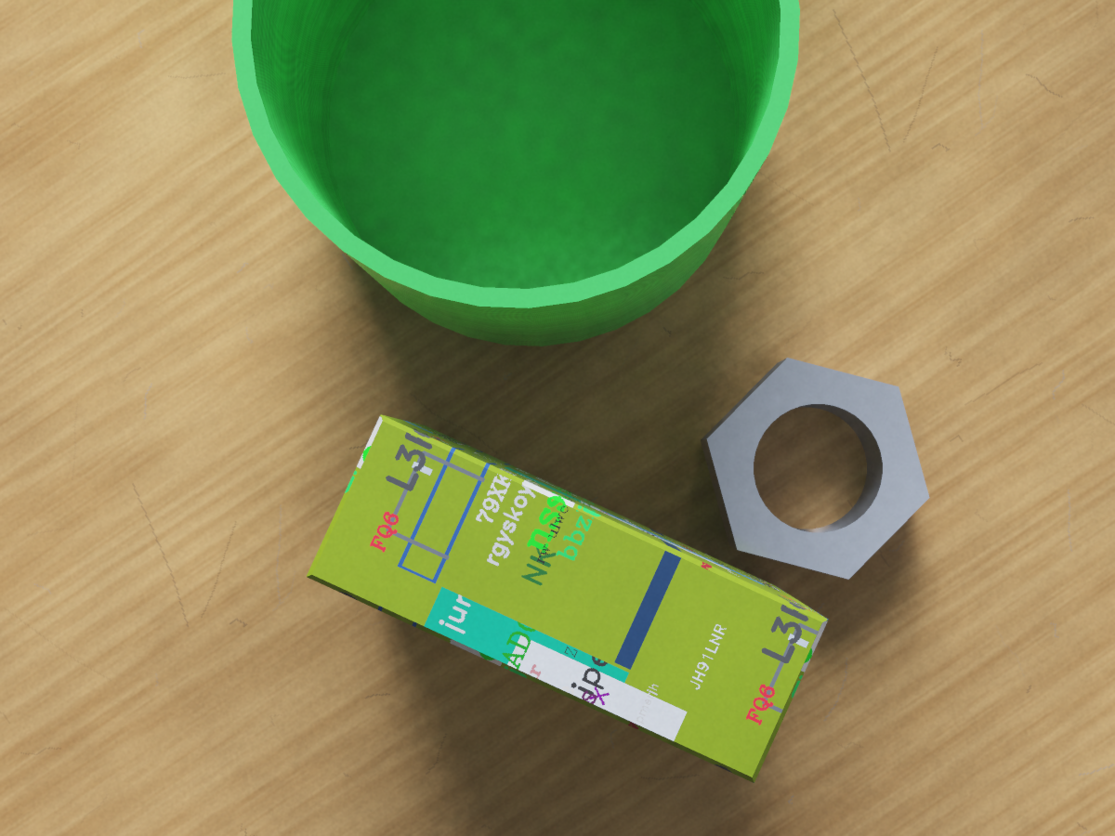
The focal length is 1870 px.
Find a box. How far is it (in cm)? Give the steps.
Location: (569, 594)
Edges: (346, 491), (792, 697)
Apparent size = √((792 - 346)² + (697 - 491)²) = 491 px
True size ≈ 7.8 cm
Depth = focal length · true size / apparent size = 1870 · 7.8 / 491 = 29.7 cm
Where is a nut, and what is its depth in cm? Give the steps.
Location: (878, 439)
Edges: (702, 437), (928, 497)
Apparent size = √((928 - 702)² + (497 - 437)²) = 234 px
True size ≈ 4.5 cm
Depth = focal length · true size / apparent size = 1870 · 4.5 / 234 = 36.0 cm
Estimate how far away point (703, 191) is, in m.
0.380
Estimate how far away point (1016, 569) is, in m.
0.381
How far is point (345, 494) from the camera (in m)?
0.299
